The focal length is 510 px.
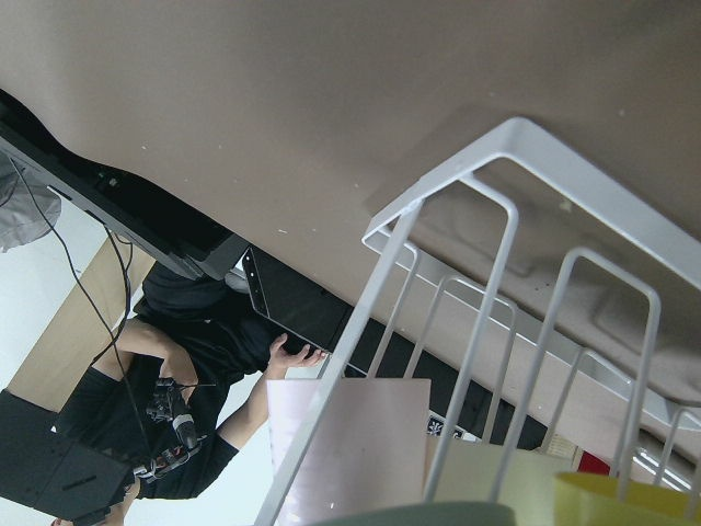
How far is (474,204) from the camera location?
208 millimetres

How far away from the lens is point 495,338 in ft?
1.167

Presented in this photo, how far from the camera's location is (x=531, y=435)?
1.825 ft

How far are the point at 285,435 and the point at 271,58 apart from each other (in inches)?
5.77

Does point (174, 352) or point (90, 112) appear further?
point (174, 352)

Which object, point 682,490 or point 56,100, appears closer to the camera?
point 56,100

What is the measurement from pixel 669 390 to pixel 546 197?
0.606ft

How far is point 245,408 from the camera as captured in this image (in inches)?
60.55

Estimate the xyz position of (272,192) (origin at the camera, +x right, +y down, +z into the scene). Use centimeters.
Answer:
(-4.7, -4.4, 30.1)

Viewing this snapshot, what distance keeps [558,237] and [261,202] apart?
0.190 m

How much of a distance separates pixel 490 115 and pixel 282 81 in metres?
0.081

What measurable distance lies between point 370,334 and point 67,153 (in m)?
0.297

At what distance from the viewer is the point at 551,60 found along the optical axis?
12.9 cm

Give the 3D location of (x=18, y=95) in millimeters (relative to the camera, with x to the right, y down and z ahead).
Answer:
(-231, -118, 351)

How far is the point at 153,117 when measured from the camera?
0.283 metres

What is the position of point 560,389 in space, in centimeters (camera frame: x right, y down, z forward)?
(16.3, 9.7, 39.8)

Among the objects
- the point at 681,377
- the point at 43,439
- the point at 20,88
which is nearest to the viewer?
the point at 681,377

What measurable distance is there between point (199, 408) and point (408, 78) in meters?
1.451

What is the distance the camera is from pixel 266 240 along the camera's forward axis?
39.9cm

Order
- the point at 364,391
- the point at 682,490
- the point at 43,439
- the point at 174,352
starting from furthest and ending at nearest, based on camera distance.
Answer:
the point at 174,352 → the point at 43,439 → the point at 682,490 → the point at 364,391

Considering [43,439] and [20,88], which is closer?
[20,88]

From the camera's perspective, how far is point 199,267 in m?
0.482

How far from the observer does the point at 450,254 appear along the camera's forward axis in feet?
0.867
